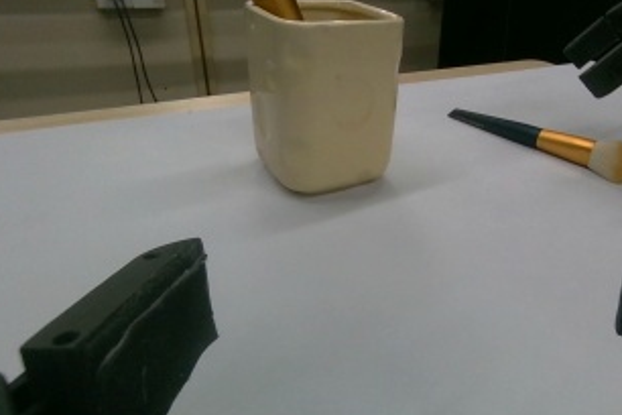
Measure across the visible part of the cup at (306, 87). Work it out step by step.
Actual size ≈ 9.4 cm
Opposite edges: (251, 87), (397, 87)
Size in pixels = 397 - 251 = 146 px
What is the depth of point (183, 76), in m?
1.38
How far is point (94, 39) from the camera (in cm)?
119.6
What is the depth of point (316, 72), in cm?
24.5
